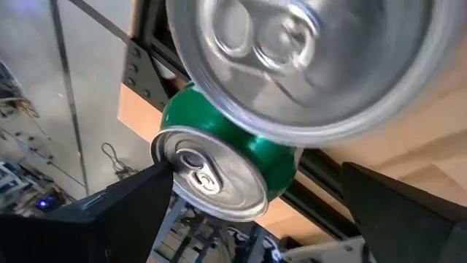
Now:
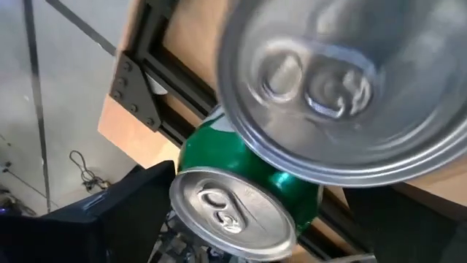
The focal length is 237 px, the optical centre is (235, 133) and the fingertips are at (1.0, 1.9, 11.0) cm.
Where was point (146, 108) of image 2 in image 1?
[157, 93]
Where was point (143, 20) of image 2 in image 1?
[146, 6]
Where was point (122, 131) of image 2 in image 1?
[139, 118]
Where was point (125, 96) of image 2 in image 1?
[137, 82]
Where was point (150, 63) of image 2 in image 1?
[158, 48]
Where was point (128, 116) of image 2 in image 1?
[143, 102]
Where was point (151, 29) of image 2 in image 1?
[154, 13]
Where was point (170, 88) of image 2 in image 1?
[177, 71]
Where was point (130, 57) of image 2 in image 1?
[138, 43]
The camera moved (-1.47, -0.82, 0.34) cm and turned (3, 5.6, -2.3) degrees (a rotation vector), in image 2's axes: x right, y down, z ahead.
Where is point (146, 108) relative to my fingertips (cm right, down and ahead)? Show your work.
Match in image 1: (157, 93)
Lens distortion: small
Corrected for the turn = (157, 93) rotated by (-3, -5.6, 2.3) degrees = (133, 101)
Disparity in x = 133 - 146 = -13 px
Pixels from centre = 133 - 235 = -102 px
Depth = (focal length * move right - pixels from centre * move ahead) / disparity = (237 * (-1.47) - (-102) * 0.34) / (-13) = (-348.39 - (-34.68)) / (-13) = -313.71 / (-13) = 24.1 cm
Right of the camera = (x - centre x) * depth / focal length = (146 - 235) * 24.1 / 237 = -9.1 cm
Down from the camera = (y - centre y) * depth / focal length = (108 - 133) * 24.1 / 237 = -2.5 cm
Offset = (right, down, depth) - fingertips = (-9.1, -2.5, 24.1) - (1.0, 1.9, 11.0) = (-10.1, -4.4, 13.1) cm
Would closing now pinch that exact spot? no
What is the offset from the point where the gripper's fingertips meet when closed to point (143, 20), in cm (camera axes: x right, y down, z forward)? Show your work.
Match in image 1: (146, 6)
Lens distortion: small
Corrected for the turn = (146, 6) rotated by (-3, -5.6, 2.3) degrees = (126, 13)
Disparity in x = 126 - 143 = -17 px
Pixels from centre = 126 - 235 = -109 px
Depth = (focal length * move right - pixels from centre * move ahead) / disparity = (237 * (-1.47) - (-109) * 0.34) / (-17) = (-348.39 - (-37.06)) / (-17) = -311.33 / (-17) = 18.3 cm
Right of the camera = (x - centre x) * depth / focal length = (143 - 235) * 18.3 / 237 = -7.1 cm
Down from the camera = (y - centre y) * depth / focal length = (20 - 133) * 18.3 / 237 = -8.7 cm
Offset = (right, down, depth) - fingertips = (-7.1, -8.7, 18.3) - (1.0, 1.9, 11.0) = (-8.1, -10.6, 7.3) cm
Would closing now pinch that exact spot? no
